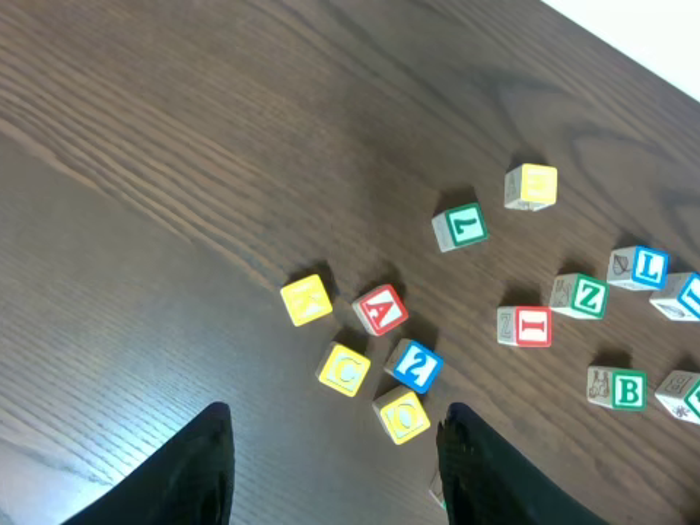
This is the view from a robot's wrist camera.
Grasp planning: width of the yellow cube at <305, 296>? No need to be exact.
about 3 centimeters
